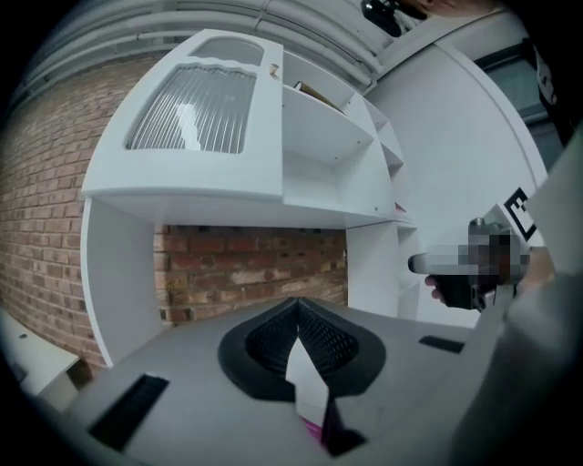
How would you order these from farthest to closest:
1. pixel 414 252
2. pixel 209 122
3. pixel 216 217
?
pixel 414 252 > pixel 216 217 > pixel 209 122

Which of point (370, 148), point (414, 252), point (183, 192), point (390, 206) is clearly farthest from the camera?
point (414, 252)

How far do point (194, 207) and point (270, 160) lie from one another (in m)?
0.145

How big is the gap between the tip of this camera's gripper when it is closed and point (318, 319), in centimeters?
3.2

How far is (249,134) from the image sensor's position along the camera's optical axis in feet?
0.564

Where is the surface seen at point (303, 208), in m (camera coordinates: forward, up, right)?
(0.244, 0.041, 0.016)

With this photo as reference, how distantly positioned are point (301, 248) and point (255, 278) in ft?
0.718

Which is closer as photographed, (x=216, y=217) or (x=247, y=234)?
(x=216, y=217)

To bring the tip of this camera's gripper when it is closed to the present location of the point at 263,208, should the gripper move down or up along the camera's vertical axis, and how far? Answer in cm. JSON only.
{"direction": "up", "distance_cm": 9.3}

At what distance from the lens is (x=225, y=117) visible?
0.174 m

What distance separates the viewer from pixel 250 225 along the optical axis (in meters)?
0.393

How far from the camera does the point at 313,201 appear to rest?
0.240m

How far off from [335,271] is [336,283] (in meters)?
0.062

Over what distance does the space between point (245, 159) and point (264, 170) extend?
30mm

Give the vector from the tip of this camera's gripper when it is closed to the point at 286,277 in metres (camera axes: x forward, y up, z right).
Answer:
(0.413, -0.126, -0.042)

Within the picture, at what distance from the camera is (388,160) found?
551mm

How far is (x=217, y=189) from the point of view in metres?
0.148

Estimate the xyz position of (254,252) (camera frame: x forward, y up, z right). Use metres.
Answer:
(0.474, -0.075, -0.143)

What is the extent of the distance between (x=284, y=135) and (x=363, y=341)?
545 mm

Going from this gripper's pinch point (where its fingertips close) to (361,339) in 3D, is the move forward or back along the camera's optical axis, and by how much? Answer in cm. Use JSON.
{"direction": "back", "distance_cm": 6.4}

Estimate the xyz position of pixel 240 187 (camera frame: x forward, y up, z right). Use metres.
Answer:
(0.161, 0.055, -0.068)

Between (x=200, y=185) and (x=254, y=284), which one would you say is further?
(x=254, y=284)

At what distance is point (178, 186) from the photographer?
0.126 m

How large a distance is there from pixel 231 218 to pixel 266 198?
15.7cm

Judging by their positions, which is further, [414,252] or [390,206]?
[414,252]

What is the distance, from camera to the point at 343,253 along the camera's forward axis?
2.247ft

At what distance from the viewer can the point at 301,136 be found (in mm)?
437
